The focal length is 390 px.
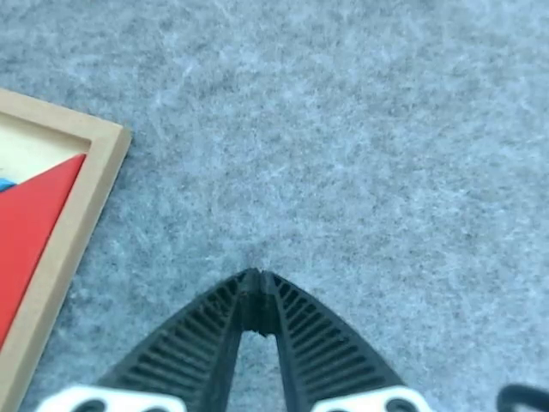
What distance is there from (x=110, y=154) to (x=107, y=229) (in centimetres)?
2.9

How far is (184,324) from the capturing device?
9.8cm

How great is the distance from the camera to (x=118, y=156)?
0.150 m

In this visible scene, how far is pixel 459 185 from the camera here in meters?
0.137

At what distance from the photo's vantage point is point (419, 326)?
13.0 cm

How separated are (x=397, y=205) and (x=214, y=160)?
7.1 centimetres

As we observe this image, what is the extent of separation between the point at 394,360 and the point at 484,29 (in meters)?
0.126

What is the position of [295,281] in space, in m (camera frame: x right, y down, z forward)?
(0.004, 0.027, 0.137)

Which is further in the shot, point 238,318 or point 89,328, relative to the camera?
point 89,328

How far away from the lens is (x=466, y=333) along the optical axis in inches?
5.03

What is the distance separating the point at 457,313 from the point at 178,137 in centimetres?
12.0

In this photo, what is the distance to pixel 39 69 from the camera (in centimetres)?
16.8

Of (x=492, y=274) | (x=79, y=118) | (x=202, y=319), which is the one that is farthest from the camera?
(x=79, y=118)

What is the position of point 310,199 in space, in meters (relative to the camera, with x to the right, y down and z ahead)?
(0.009, -0.002, 0.142)

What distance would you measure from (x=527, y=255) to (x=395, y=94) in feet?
0.238

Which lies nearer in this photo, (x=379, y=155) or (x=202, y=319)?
(x=202, y=319)

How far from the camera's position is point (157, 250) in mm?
145

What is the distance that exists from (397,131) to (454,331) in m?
0.072

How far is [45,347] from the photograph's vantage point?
143mm

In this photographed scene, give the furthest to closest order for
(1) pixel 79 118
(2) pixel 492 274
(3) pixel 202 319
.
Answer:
1. (1) pixel 79 118
2. (2) pixel 492 274
3. (3) pixel 202 319

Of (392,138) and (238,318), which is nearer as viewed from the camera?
(238,318)

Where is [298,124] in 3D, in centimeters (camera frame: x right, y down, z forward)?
(0.5, -3.2, 14.9)

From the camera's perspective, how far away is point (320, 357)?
89 mm
